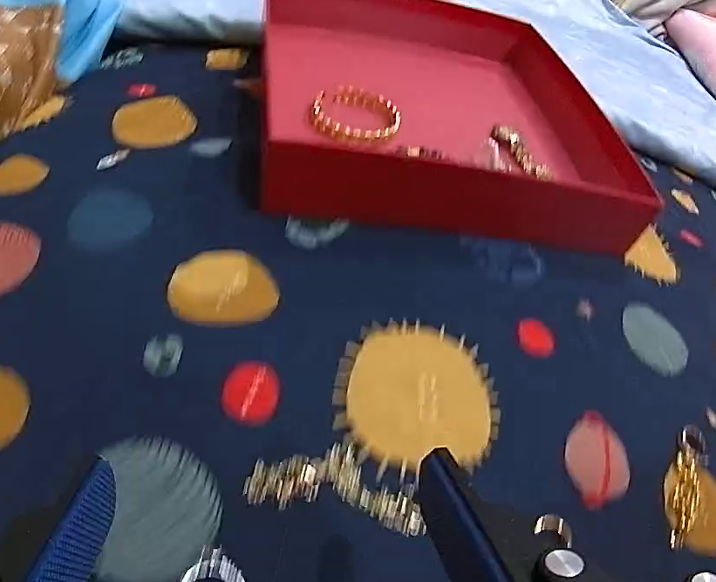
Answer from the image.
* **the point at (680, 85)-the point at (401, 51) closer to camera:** The point at (401, 51).
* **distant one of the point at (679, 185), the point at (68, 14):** The point at (679, 185).
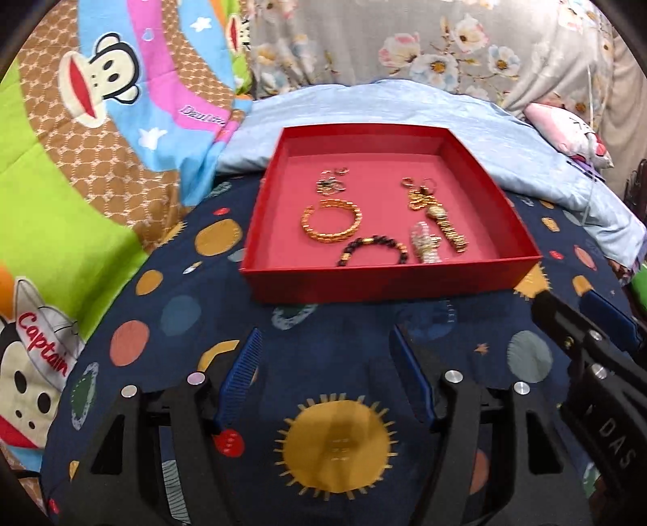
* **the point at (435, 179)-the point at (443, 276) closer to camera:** The point at (443, 276).
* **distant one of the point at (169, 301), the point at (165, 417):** The point at (169, 301).
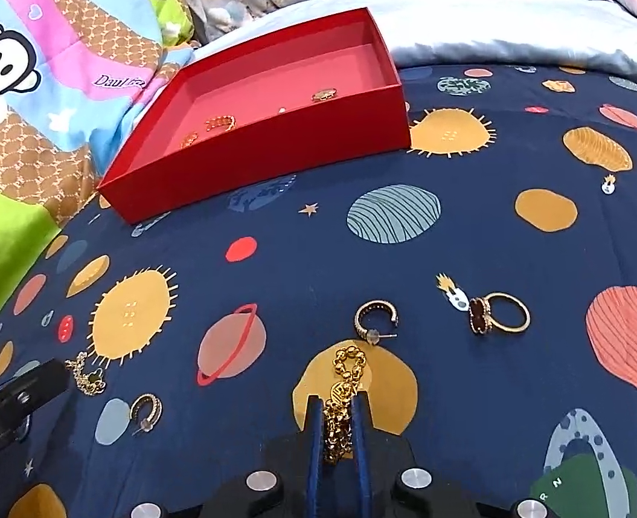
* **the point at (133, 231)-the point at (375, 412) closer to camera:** The point at (375, 412).
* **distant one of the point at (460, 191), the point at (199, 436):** The point at (460, 191).
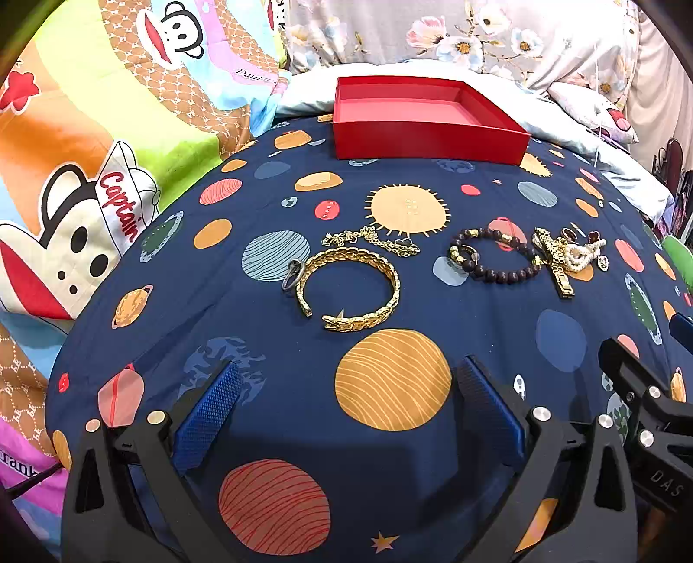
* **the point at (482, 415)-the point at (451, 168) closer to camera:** The point at (482, 415).
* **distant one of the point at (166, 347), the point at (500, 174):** The point at (500, 174).
